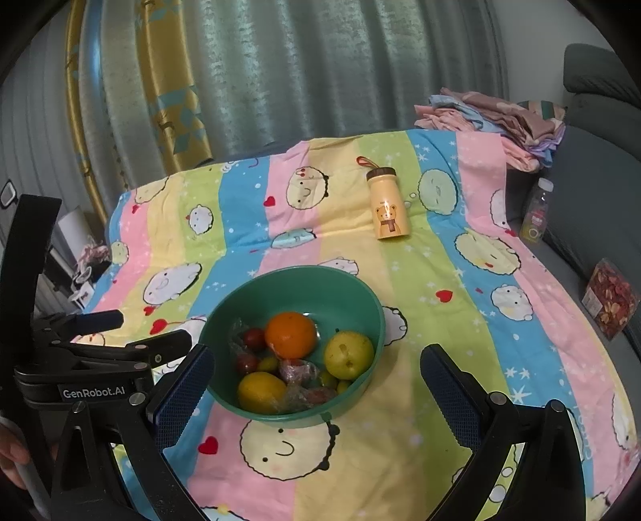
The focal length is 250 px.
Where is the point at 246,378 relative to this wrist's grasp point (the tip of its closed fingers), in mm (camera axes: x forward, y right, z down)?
(110, -77, 75)

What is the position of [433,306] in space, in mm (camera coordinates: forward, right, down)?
(327, 166, 46)

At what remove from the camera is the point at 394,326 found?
31.1 centimetres

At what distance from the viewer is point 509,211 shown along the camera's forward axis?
0.50 metres

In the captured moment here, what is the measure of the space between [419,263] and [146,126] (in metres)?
1.19

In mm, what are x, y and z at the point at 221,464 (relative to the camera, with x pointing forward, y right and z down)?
(195, -106, 207)

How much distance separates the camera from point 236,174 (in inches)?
21.17

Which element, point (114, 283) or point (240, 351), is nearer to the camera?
point (240, 351)

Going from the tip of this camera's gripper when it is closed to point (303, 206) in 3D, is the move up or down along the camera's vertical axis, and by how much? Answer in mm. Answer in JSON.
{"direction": "up", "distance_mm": 182}

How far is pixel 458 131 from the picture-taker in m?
0.45

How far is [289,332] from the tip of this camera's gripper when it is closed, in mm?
158

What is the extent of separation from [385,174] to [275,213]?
0.819ft

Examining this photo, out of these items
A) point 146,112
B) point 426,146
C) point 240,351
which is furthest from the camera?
point 146,112

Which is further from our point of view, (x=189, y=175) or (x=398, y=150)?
(x=189, y=175)

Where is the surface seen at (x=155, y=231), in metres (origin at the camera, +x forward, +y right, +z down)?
(0.570, -0.450, -0.119)

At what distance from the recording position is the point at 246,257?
20.65 inches

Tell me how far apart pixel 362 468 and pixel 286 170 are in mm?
546

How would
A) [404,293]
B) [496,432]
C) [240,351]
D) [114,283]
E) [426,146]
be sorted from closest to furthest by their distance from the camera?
[496,432], [240,351], [404,293], [426,146], [114,283]

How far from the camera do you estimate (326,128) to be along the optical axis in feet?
2.77

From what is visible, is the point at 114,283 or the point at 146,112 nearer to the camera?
the point at 114,283

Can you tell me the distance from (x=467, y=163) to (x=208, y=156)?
95.4 centimetres

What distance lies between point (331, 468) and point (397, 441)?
0.230 feet

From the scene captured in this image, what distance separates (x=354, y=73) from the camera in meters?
0.71

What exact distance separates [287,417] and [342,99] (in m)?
1.01

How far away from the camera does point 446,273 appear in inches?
14.90

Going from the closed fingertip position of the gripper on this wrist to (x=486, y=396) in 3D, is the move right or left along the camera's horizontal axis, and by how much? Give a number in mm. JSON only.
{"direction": "right", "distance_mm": 58}

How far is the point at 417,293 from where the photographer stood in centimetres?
35.3
